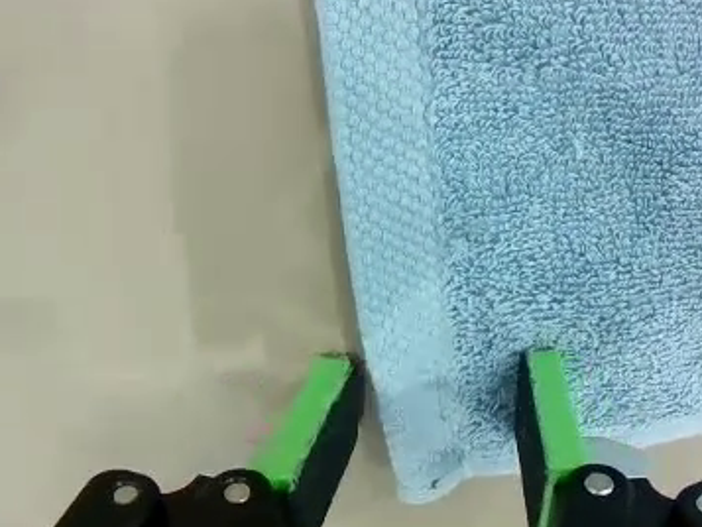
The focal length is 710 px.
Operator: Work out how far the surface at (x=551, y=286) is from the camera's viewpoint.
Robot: 141 mm
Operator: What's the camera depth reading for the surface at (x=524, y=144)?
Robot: 128 mm
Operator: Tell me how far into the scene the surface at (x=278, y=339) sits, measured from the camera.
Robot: 147 mm
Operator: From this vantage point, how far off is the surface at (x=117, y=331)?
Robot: 146 mm
